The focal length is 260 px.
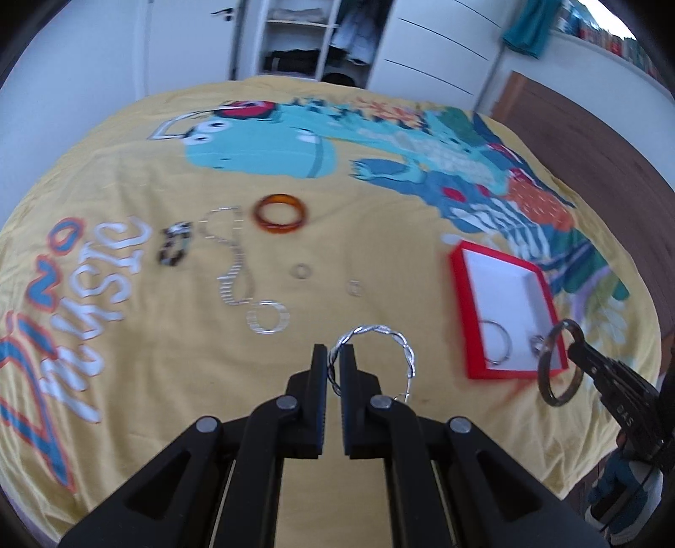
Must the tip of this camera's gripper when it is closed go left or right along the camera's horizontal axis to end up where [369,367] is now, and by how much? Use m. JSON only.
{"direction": "right", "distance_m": 0.037}

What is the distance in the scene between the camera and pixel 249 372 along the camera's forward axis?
0.751 ft

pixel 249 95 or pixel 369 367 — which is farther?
pixel 249 95

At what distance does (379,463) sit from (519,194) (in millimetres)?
780

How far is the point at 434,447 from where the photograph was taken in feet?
0.21

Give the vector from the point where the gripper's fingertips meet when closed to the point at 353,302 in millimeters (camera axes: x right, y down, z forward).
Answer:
(23, -14, 171)

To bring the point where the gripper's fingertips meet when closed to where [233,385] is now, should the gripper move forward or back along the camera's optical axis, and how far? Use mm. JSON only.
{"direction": "forward", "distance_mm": 86}

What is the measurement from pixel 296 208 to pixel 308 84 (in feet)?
2.77

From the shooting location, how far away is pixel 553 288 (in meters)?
0.39

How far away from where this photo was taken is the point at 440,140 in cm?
73.9

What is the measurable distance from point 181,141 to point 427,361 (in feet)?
2.04

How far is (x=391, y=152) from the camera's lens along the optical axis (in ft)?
1.83

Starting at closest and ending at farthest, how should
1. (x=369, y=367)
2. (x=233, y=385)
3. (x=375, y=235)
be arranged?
(x=233, y=385) → (x=369, y=367) → (x=375, y=235)

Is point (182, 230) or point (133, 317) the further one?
point (182, 230)

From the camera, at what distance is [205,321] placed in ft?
0.81

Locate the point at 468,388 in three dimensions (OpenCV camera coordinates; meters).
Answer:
(0.160, 0.124, 0.262)

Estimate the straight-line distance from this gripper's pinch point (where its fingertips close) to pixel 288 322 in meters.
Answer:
0.15

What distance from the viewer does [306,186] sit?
15.98 inches

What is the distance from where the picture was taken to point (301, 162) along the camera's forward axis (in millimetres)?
452

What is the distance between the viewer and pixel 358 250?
35.0cm

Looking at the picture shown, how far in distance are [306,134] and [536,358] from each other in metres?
0.65

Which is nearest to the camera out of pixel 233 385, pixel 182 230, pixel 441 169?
pixel 233 385

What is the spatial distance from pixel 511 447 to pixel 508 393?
0.246 ft

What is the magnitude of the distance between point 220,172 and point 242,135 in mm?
168

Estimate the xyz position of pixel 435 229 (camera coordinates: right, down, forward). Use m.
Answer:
(0.170, -0.092, 0.408)

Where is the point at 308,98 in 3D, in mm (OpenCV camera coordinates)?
(-84, -613, 691)

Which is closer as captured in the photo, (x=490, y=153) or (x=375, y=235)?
(x=375, y=235)
